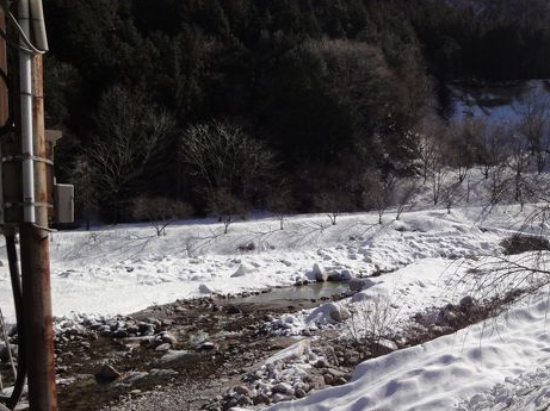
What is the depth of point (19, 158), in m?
2.366
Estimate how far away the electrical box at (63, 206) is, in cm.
257.4
